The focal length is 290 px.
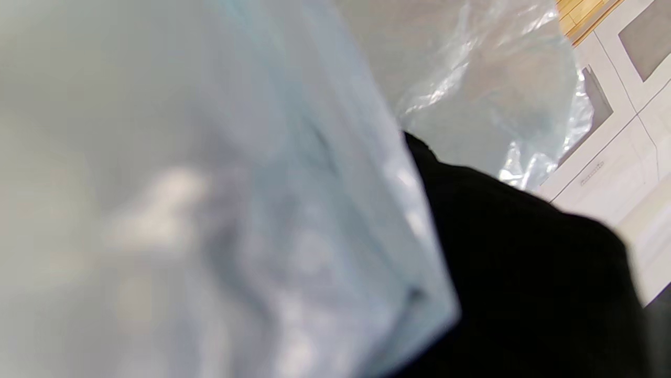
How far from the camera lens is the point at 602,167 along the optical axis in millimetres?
544

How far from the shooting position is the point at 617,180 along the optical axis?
1.824 ft

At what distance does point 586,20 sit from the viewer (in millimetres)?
490

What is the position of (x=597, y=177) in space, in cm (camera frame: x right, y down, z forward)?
(50.8, -2.0, 54.7)

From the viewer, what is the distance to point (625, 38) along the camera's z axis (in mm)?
508

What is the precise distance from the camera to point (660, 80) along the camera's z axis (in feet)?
1.740

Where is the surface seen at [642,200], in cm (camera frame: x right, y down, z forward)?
(63.3, 2.5, 57.7)

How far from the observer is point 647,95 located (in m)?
0.532

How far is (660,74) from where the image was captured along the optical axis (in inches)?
20.80

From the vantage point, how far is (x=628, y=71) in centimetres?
51.8

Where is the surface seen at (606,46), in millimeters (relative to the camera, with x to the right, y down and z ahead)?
(488, -254, 504)

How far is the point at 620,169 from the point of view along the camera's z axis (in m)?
0.553
